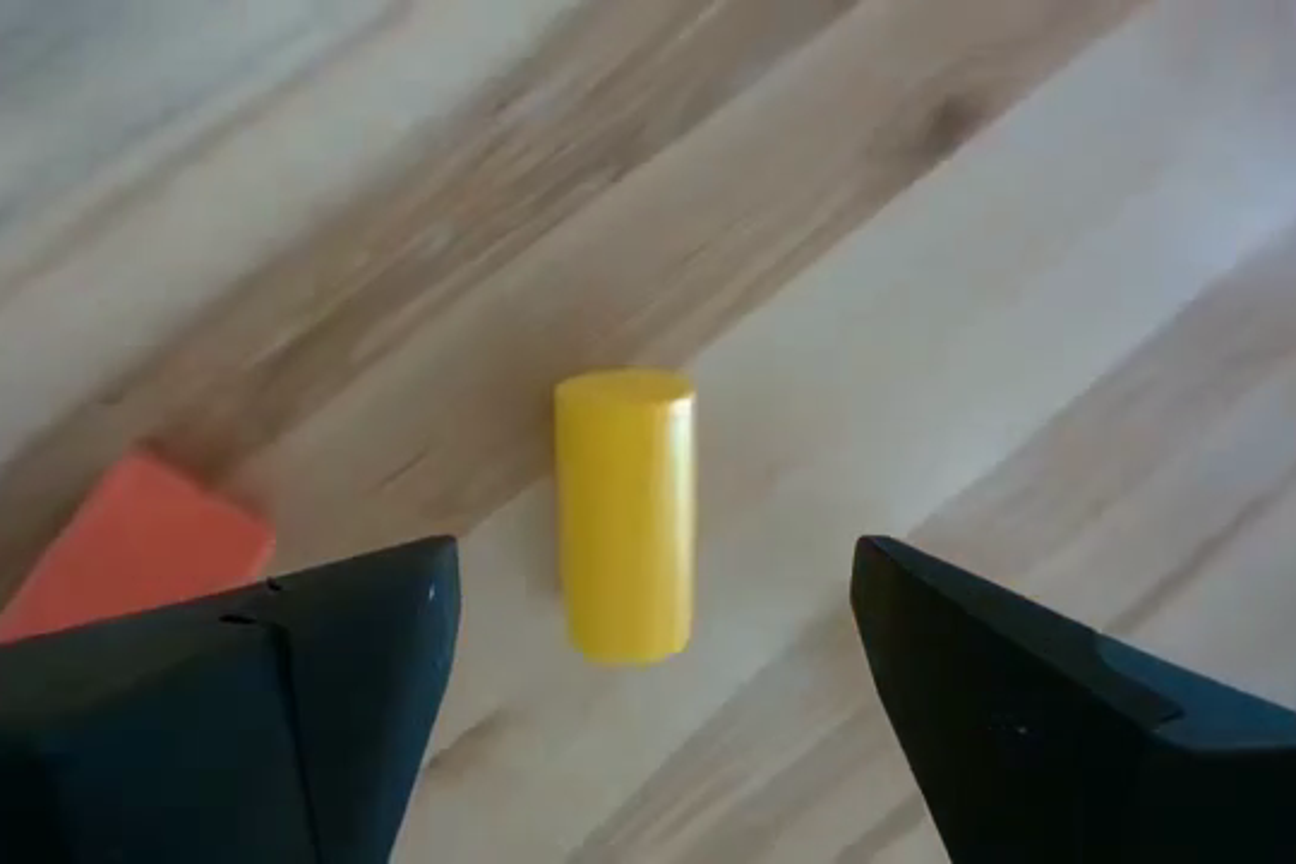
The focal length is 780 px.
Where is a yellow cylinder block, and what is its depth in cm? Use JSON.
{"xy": [622, 510], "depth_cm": 16.2}
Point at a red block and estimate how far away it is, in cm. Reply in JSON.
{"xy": [130, 541], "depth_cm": 13.3}
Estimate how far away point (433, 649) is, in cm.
9.2
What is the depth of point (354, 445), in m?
0.168
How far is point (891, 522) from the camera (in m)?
0.223
